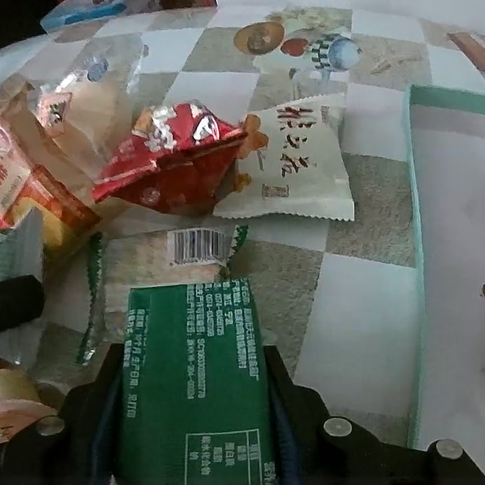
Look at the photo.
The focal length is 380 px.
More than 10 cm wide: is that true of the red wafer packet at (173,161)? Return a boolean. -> false
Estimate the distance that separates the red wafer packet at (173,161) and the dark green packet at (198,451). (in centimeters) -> Best guess: 11.2 cm.
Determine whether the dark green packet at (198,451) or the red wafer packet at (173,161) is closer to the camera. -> Pretty sure it's the dark green packet.
